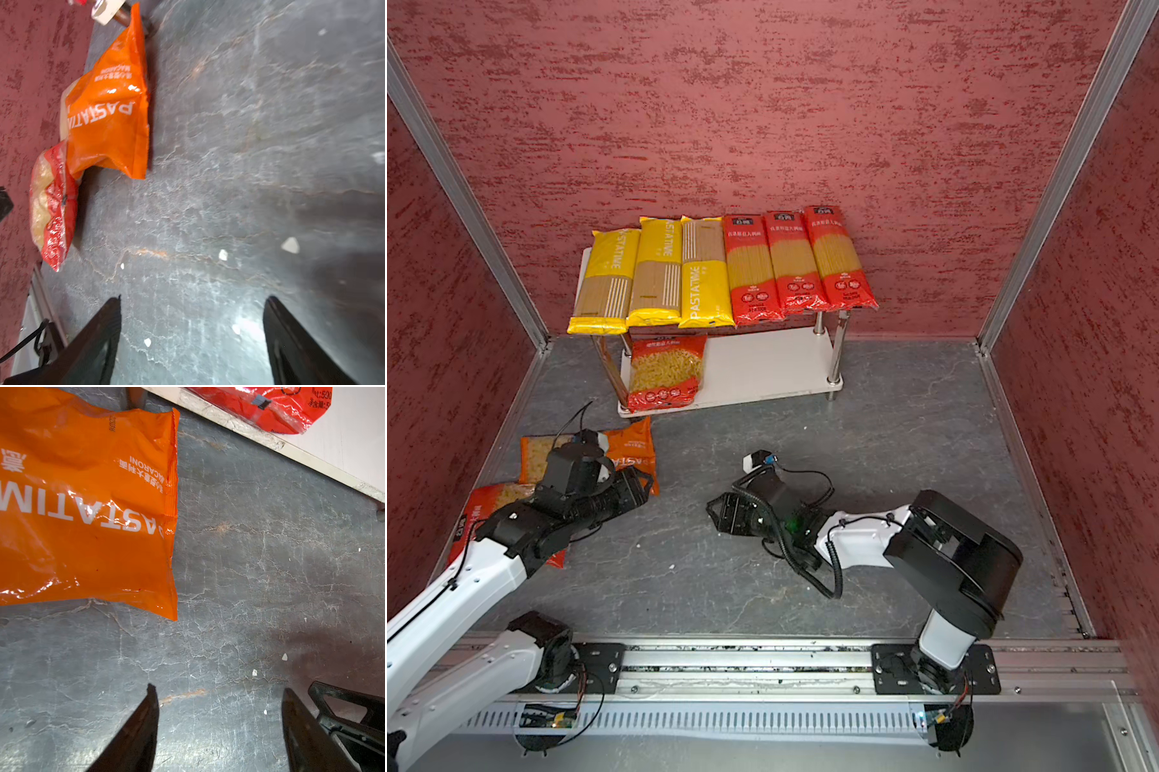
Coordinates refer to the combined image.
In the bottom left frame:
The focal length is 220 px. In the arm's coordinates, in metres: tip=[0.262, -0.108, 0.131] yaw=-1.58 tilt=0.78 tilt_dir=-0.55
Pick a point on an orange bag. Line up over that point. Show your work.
Orange bag: pixel (54, 503)
Going straight down, the gripper lands at: (157, 659)
Offset right in the image ≈ -0.080 m
Offset up in the image ≈ 0.101 m
Image right, in the arm's axes = (cos(yaw), sin(yaw)) = (cos(-1.58), sin(-1.58)) = (-0.009, -1.000)
Image up, in the arm's axes = (-sin(yaw), cos(yaw)) = (1.000, -0.009)
Move = offset right * image right + offset up * image up = -0.080 * (-0.009, -1.000) + 0.101 * (1.000, -0.009) = (0.102, 0.079) m
New position = tip + move = (0.262, -0.108) + (0.102, 0.079) = (0.364, -0.029) m
Distance to move = sqrt(0.102^2 + 0.079^2) = 0.129 m
Lined up before moving (within 0.02 m)? 0.129 >= 0.02, so no
